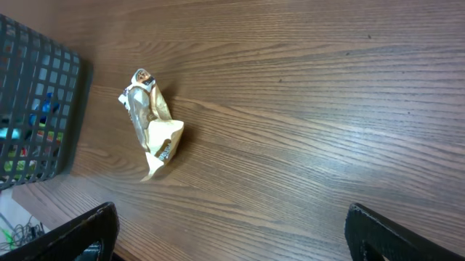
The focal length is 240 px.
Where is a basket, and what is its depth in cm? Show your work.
Pixel: (46, 73)
Edge pixels: (46, 37), (46, 179)
Apparent span = 179 - 37 = 142 px
True span: about 34.8 cm
Depth = focal length * true span / apparent span = 240 * 34.8 / 142 = 58.8 cm
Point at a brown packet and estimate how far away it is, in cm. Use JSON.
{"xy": [158, 130], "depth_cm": 41.1}
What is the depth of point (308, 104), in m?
0.36
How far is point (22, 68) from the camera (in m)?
0.51
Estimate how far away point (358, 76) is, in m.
0.34
